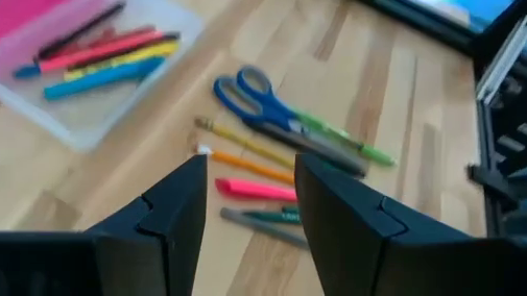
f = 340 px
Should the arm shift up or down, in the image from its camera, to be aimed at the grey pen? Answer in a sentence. Go down to aim at the grey pen.
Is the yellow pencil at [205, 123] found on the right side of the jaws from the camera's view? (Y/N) N
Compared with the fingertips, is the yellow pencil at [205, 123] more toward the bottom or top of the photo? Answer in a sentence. The yellow pencil at [205, 123] is closer to the top edge than the fingertips.
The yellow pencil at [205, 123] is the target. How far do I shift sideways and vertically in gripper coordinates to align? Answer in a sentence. Aligning the claw with the yellow pencil at [205, 123] in the tool frame takes 30 millimetres to the left and 79 millimetres down.
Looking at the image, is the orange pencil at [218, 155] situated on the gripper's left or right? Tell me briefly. From what I can see, left.
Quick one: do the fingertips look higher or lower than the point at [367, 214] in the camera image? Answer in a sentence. The fingertips are higher in the camera image.
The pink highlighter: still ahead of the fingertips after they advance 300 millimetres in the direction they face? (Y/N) N
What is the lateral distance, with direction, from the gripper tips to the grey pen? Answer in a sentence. I'd say 3 millimetres to the left.
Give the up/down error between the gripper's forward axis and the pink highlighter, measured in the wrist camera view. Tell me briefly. Roughly 120 millimetres down.
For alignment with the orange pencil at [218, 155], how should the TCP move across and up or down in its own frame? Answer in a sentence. Go 15 millimetres to the left and 101 millimetres down.
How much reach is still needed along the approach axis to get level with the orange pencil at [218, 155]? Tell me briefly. Still 206 millimetres.
